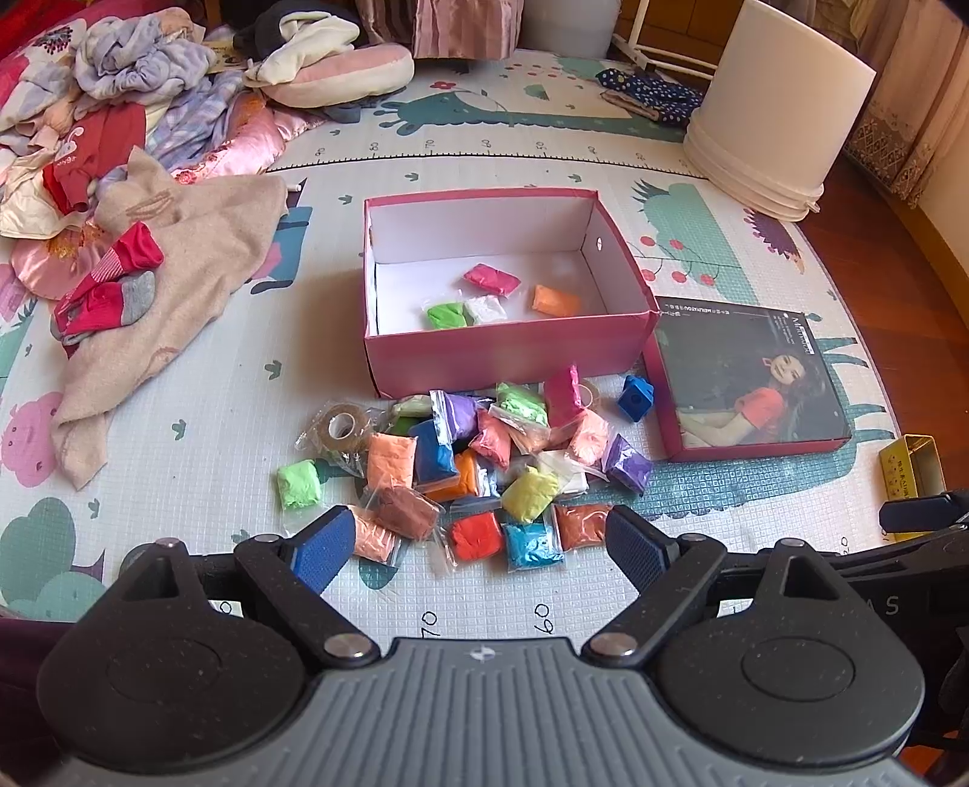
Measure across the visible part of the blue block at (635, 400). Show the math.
Physical size ~ 4.6 cm
Endpoints: (629, 419), (644, 378)
Apparent size = sqrt((644 - 629)**2 + (419 - 378)**2) = 44 px
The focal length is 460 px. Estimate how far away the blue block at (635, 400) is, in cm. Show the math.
Depth = focal length * physical size / apparent size = 460 * 4.6 / 44 = 48.1 cm
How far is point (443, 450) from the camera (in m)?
0.396
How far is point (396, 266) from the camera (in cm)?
55.4
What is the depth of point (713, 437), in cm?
43.2
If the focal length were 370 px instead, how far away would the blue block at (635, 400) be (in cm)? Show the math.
Depth = focal length * physical size / apparent size = 370 * 4.6 / 44 = 38.7 cm
